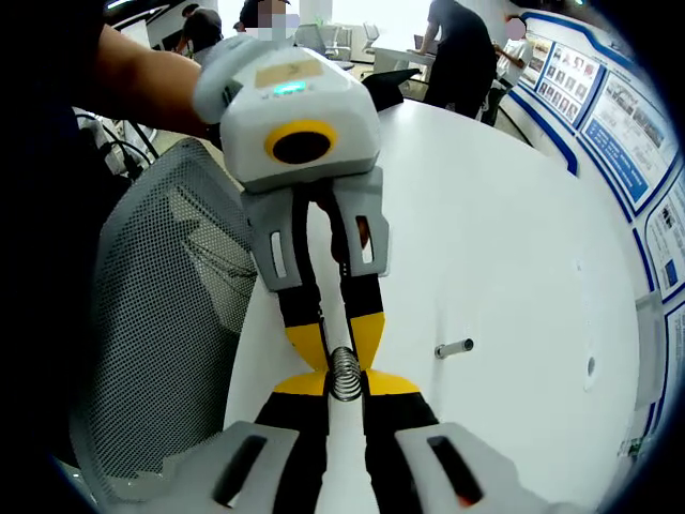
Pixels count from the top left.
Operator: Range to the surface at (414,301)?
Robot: Around 24.8 centimetres.
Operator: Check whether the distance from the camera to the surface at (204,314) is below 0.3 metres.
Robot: yes
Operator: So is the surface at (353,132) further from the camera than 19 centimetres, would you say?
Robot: no
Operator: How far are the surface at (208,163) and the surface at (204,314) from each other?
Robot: Around 16.2 centimetres.
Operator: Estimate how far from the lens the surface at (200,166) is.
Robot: That's 17.7 centimetres.
